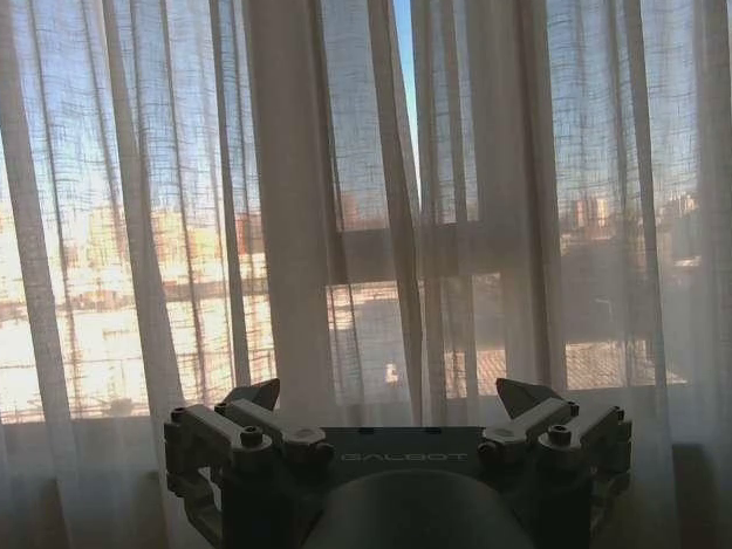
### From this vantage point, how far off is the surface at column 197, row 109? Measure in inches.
About 24.9 inches

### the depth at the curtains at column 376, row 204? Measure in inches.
About 24.6 inches

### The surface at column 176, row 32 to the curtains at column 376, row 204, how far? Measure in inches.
About 14.4 inches

